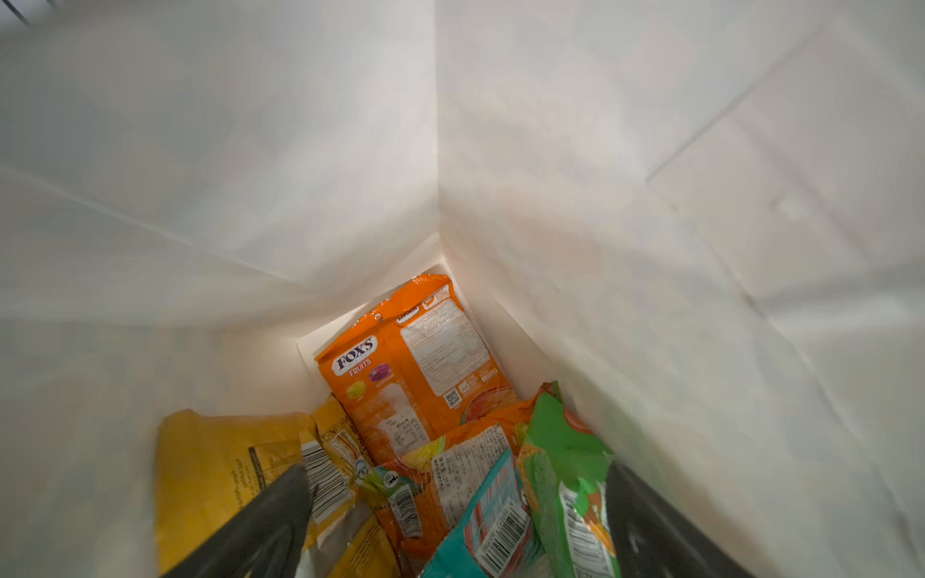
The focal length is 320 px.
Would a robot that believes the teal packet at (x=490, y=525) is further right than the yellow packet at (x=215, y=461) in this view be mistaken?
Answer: No
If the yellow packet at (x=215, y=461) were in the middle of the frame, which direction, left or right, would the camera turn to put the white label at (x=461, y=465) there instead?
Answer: Right
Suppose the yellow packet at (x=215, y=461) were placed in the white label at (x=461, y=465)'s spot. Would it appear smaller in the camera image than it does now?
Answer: Yes
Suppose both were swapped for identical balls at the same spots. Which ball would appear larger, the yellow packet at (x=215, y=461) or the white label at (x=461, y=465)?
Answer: The yellow packet
